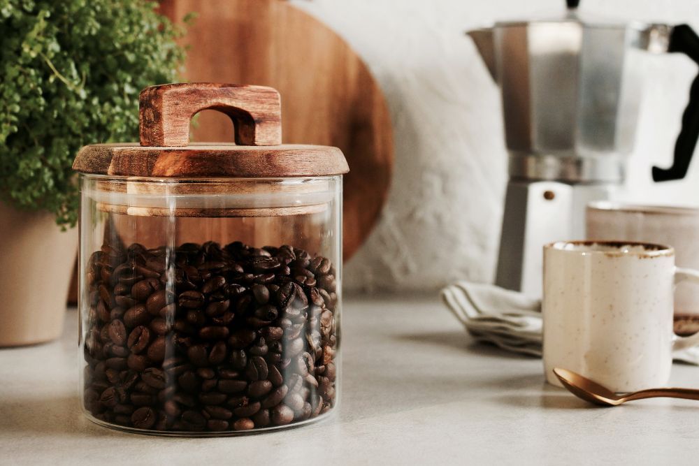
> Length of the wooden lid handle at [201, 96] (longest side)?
about 6.1 centimetres
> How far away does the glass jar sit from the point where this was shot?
about 53.8 centimetres
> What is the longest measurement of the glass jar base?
about 10.4 centimetres
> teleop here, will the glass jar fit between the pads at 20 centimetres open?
yes
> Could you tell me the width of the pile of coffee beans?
about 10.5 centimetres
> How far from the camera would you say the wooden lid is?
about 52.1 centimetres
